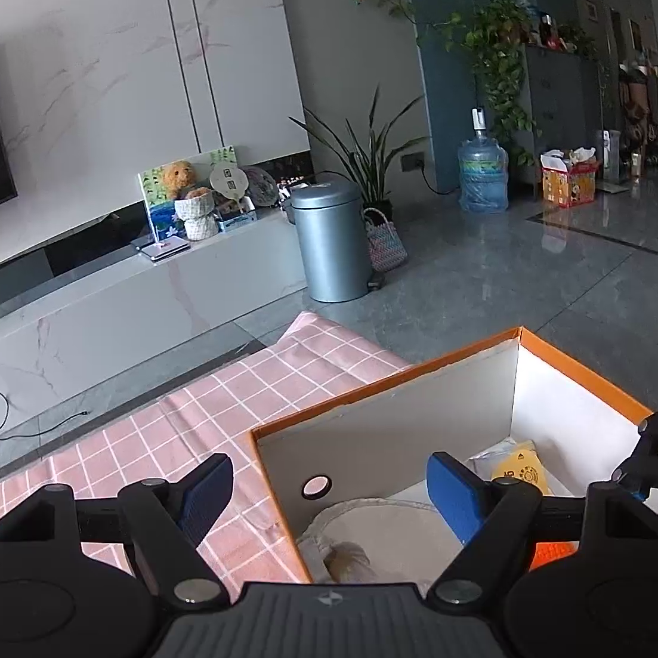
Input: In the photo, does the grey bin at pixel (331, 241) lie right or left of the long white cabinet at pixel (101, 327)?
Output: Right
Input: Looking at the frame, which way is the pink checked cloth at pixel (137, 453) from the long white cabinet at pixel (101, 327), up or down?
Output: Down
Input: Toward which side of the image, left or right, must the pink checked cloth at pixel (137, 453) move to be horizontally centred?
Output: Right
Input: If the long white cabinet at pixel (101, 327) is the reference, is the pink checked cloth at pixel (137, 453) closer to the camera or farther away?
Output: Closer
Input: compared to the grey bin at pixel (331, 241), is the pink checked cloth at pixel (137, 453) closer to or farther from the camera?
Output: Closer
